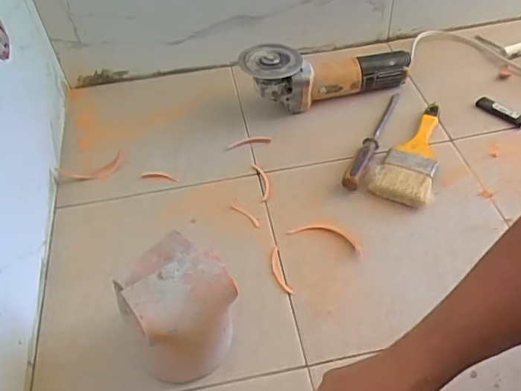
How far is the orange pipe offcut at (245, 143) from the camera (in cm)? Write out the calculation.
Opposite edges: (225, 148), (271, 139)
Actual size across the line of sight ≈ 7.4 cm
Size in pixels = √((271 − 225)² + (148 − 139)²) = 47 px
Focal length ≈ 490 px
Distance = focal length × actual size ÷ size in pixels = 490 × 7.4 ÷ 47 = 77.1 cm
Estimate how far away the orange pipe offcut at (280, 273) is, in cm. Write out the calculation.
Opposite edges: (274, 246), (290, 294)
Actual size across the line of sight ≈ 6.3 cm
Size in pixels = √((290 − 274)² + (294 − 246)²) = 51 px
Distance = focal length × actual size ÷ size in pixels = 490 × 6.3 ÷ 51 = 60.5 cm
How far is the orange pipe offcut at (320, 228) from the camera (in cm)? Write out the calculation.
Opposite edges: (288, 230), (362, 253)
Actual size across the line of sight ≈ 10.2 cm
Size in pixels = √((362 − 288)² + (253 − 230)²) = 77 px
Distance = focal length × actual size ÷ size in pixels = 490 × 10.2 ÷ 77 = 64.9 cm
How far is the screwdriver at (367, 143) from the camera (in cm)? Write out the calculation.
Opposite edges: (399, 94), (346, 188)
Actual size across the line of sight ≈ 16.4 cm
Size in pixels = √((399 − 346)² + (188 − 94)²) = 108 px
Distance = focal length × actual size ÷ size in pixels = 490 × 16.4 ÷ 108 = 74.4 cm
